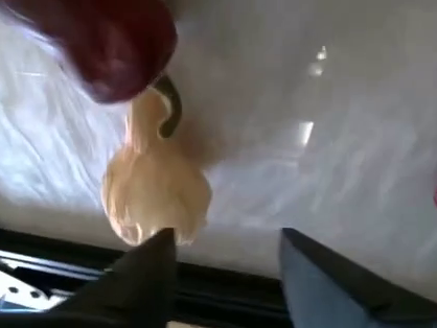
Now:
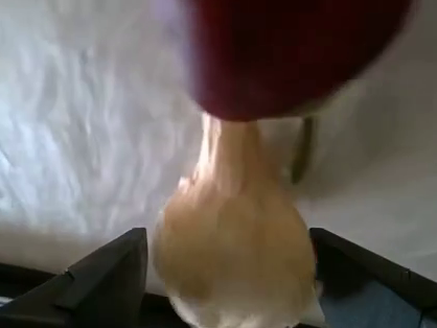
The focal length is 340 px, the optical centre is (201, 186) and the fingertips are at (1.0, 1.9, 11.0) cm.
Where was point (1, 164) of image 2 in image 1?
[35, 158]
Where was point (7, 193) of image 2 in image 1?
[43, 179]
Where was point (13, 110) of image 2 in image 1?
[34, 119]
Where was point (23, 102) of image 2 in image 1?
[39, 113]
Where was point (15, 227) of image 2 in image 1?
[52, 204]
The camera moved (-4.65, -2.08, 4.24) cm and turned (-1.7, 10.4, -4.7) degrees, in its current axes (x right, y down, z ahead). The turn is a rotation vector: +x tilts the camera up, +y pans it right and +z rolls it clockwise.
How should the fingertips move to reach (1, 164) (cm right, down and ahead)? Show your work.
In image 1: (35, 158)
Lens distortion: small
With the camera's turn undone = (35, 158) rotated by (1.7, -10.4, 4.7) degrees = (-47, 126)
Shift in x = -47 − 1 = -48 px
Pixels from centre = -47 − 201 = -248 px
Depth = (focal length × move right − pixels from centre × move ahead) / shift = (340 × (-4.65) − (-248) × 4.24) / (-48) = (-1581 − (-1051.52)) / (-48) = -529.48 / (-48) = 11.0 cm
Right of the camera = (x − centre x) × depth / focal length = (1 − 201) × 11.0 / 340 = -6.5 cm
Down from the camera = (y − centre y) × depth / focal length = (164 − 186) × 11.0 / 340 = -0.7 cm
Offset = (right, down, depth) − fingertips = (-6.5, -0.7, 11.0) − (1.0, 1.9, 11.0) = (-7.5, -2.6, 0.0) cm
Is that point where the fingertips would close? no
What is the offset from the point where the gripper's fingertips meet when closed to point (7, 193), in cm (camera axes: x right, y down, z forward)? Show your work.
In image 1: (43, 179)
Lens distortion: small
With the camera's turn undone = (43, 179) rotated by (1.7, -10.4, 4.7) degrees = (-39, 150)
Shift in x = -39 − 7 = -46 px
Pixels from centre = -39 − 201 = -240 px
Depth = (focal length × move right − pixels from centre × move ahead) / shift = (340 × (-4.65) − (-240) × 4.24) / (-46) = (-1581 − (-1017.6)) / (-46) = -563.4 / (-46) = 12.2 cm
Right of the camera = (x − centre x) × depth / focal length = (7 − 201) × 12.2 / 340 = -7.0 cm
Down from the camera = (y − centre y) × depth / focal length = (193 − 186) × 12.2 / 340 = 0.3 cm
Offset = (right, down, depth) − fingertips = (-7.0, 0.3, 12.2) − (1.0, 1.9, 11.0) = (-8.0, -1.6, 1.2) cm
Is that point where the fingertips would close? no
